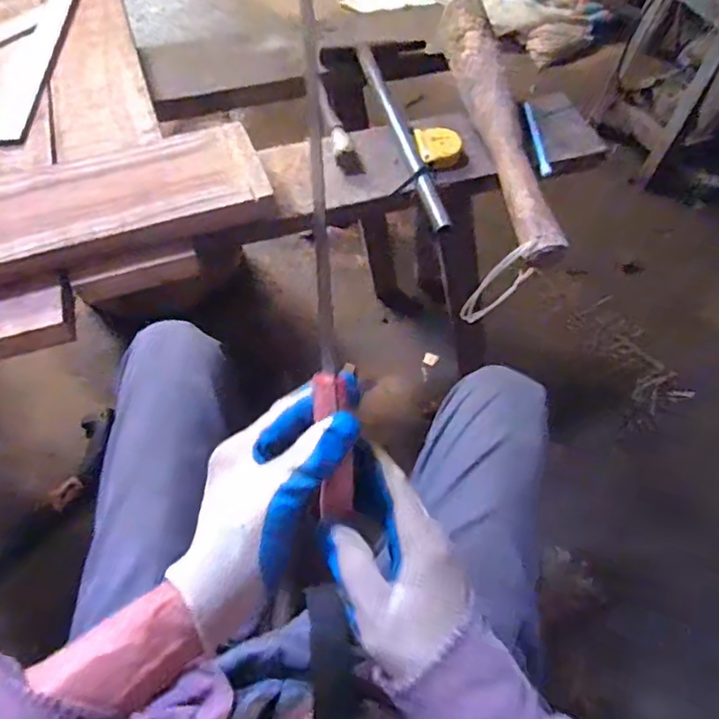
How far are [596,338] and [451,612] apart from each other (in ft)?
3.431

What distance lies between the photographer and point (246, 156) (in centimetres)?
64.5

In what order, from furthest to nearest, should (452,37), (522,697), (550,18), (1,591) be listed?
(550,18) → (1,591) → (452,37) → (522,697)

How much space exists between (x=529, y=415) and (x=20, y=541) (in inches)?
34.86

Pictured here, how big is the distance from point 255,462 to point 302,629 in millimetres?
200

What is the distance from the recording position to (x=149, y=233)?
1.972 ft

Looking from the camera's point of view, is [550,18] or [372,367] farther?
[550,18]

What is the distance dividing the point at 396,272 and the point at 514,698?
91.4 centimetres

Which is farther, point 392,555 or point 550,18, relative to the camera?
point 550,18

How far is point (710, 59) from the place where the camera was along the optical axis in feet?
3.734

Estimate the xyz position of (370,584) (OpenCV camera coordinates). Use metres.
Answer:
(0.006, 0.131, 0.324)

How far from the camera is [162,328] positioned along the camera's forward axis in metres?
0.547

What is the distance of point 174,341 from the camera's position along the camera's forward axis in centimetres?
53.4

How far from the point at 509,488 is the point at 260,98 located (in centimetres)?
68.9

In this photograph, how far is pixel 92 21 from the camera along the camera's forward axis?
0.838 metres

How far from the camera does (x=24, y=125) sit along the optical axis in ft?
2.358

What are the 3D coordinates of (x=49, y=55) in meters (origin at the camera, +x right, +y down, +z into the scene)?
(-0.452, -0.444, 0.793)

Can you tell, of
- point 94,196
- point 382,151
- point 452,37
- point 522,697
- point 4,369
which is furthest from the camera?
point 4,369

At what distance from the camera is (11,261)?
558mm

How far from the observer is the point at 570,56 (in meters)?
1.652

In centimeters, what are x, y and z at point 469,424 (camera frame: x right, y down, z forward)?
(11.4, 6.8, 58.7)

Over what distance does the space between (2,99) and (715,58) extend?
127.0 centimetres

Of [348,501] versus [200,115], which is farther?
[200,115]
